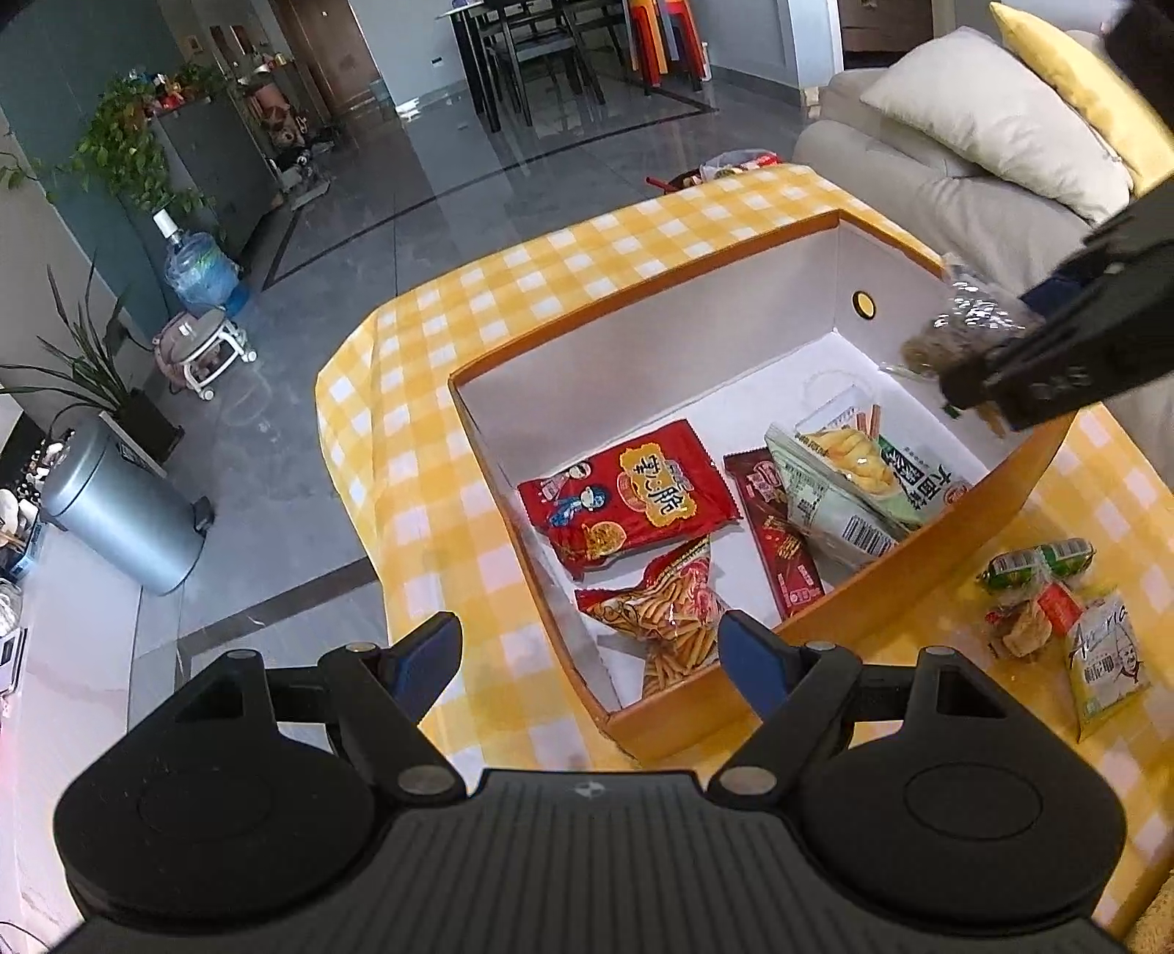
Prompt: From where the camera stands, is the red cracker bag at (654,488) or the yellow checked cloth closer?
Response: the red cracker bag

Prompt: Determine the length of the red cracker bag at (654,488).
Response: around 11.4 cm

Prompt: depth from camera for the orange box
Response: around 37.4 cm

